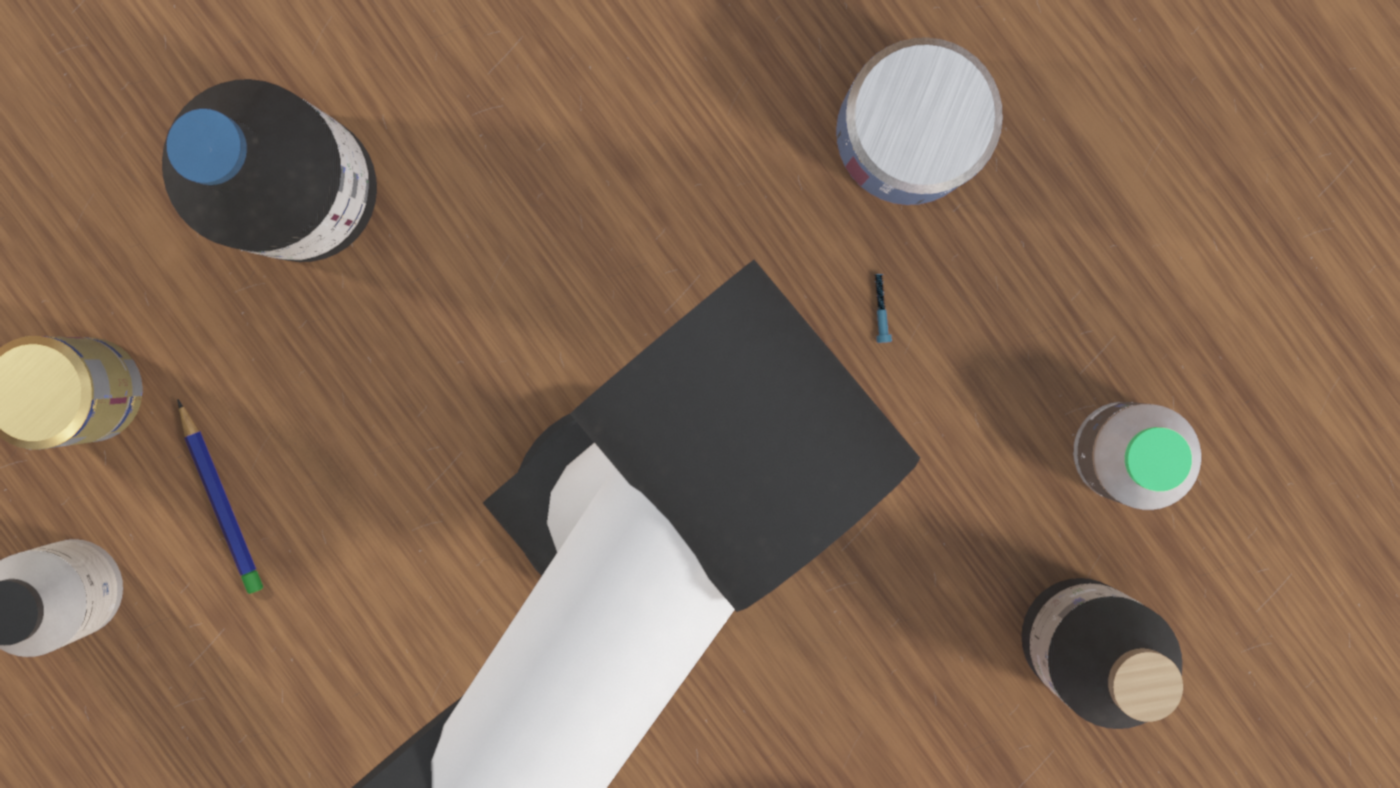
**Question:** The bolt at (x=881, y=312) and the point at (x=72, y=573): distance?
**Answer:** 0.42 meters

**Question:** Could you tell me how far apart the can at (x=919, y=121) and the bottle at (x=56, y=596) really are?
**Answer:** 0.46 meters

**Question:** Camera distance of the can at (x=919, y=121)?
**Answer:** 1.40 meters

